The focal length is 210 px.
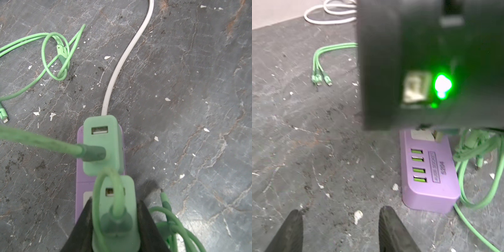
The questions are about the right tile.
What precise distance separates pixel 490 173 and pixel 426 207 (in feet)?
0.307

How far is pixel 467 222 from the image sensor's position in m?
0.234

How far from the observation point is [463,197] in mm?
249

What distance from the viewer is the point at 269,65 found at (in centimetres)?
38.4

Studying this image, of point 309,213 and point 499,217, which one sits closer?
point 309,213

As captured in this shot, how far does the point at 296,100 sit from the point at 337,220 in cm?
18.9

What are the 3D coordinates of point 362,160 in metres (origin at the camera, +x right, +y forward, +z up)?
(-0.022, 0.269, -0.038)

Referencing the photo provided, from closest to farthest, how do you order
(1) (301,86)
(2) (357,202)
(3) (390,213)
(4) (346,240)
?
(3) (390,213)
(4) (346,240)
(2) (357,202)
(1) (301,86)

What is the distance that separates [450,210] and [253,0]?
0.592 m

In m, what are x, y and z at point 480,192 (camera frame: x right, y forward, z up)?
(0.106, 0.258, -0.064)

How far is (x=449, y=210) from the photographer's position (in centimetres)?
24.1

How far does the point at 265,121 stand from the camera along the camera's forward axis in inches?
11.54

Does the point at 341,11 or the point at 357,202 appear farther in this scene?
the point at 341,11

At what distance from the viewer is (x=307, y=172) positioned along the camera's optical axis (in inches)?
9.86

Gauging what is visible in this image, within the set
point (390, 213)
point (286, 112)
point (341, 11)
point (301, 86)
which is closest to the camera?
point (390, 213)

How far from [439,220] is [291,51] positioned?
39.3 centimetres

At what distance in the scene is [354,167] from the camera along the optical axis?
26.2cm

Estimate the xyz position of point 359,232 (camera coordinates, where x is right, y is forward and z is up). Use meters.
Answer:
(-0.021, 0.218, -0.097)

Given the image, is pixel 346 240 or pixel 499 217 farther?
pixel 499 217

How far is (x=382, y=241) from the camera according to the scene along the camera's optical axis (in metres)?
0.091

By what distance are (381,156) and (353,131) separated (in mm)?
51

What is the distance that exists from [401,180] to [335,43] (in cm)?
33.0

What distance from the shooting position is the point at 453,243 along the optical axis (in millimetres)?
223
